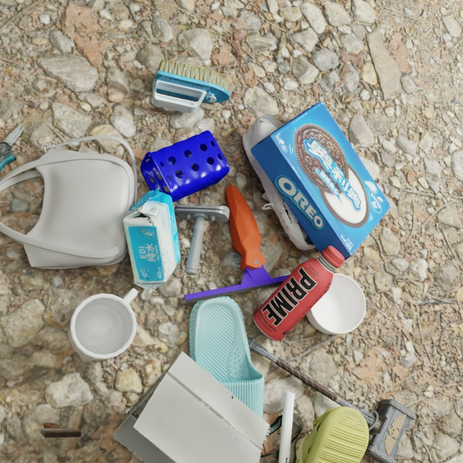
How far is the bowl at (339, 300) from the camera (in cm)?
102.0
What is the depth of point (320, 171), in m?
0.99
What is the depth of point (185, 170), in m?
0.93
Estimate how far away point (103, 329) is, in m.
0.83
